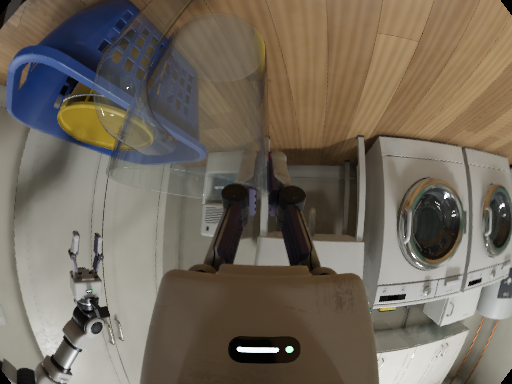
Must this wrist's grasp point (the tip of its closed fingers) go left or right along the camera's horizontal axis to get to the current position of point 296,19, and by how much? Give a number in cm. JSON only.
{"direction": "right", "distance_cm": 8.7}

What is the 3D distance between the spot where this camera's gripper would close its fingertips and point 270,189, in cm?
2.6

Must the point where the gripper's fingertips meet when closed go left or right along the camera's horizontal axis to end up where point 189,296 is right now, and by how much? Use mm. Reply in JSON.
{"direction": "left", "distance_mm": 25}

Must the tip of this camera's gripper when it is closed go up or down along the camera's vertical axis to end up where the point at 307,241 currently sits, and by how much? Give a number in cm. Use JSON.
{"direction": "down", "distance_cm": 3.5}

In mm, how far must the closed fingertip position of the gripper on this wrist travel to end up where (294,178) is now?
1354

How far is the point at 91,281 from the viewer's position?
0.829 feet

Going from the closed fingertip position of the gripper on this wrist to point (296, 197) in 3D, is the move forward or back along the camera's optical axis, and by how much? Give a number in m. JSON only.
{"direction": "back", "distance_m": 0.037}

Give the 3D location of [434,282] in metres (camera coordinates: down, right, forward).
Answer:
(0.451, 0.890, 0.549)

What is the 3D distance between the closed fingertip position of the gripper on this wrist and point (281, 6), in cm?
40.8

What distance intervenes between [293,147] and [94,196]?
106.9 cm

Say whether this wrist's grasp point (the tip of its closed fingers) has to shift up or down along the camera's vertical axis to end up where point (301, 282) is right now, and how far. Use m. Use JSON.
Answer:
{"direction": "down", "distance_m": 0.041}

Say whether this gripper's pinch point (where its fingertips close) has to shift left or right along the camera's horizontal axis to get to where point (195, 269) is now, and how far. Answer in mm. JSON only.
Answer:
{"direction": "left", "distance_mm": 29}

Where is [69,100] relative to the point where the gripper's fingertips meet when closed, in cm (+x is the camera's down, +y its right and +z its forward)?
(-17.9, -39.5, 8.1)

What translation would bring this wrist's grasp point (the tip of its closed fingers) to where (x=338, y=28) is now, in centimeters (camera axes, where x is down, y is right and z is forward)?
(-37.2, 18.9, 15.4)

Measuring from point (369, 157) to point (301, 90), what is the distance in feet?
2.107

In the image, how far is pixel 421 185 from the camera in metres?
0.623

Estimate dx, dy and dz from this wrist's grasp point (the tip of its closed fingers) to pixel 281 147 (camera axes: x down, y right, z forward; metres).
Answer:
(-0.260, 0.151, 0.982)

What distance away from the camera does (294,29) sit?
0.321m

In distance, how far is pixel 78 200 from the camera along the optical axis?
0.483 meters

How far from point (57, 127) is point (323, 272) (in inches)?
27.01
